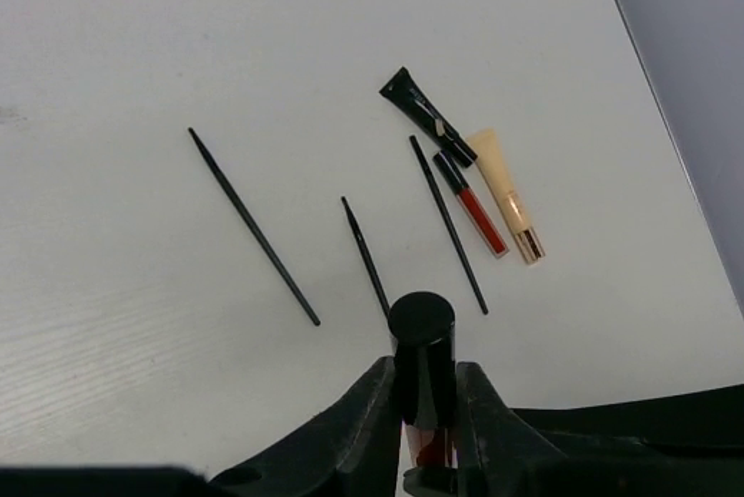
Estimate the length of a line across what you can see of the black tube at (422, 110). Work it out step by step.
Physical span ≈ 9.7 cm
Opposite edges: (390, 78), (474, 162)
Span in the image = √((474 - 390)² + (162 - 78)²) = 119 px
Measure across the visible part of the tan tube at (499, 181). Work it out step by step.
Physical span ≈ 12.7 cm
Opposite edges: (479, 132), (533, 263)
Span in the image = √((533 - 479)² + (263 - 132)²) = 142 px
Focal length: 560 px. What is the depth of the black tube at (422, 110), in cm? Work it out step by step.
Depth = focal length · physical span / span in the image = 560 · 9.7 / 119 = 45.6 cm
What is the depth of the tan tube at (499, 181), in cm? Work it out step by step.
Depth = focal length · physical span / span in the image = 560 · 12.7 / 142 = 50.1 cm
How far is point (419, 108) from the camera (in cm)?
46.6
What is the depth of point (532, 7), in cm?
57.8
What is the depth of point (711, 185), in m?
0.692
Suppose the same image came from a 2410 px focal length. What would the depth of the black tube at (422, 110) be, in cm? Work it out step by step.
Depth = focal length · physical span / span in the image = 2410 · 9.7 / 119 = 196.4 cm
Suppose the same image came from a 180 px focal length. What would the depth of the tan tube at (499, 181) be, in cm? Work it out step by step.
Depth = focal length · physical span / span in the image = 180 · 12.7 / 142 = 16.1 cm
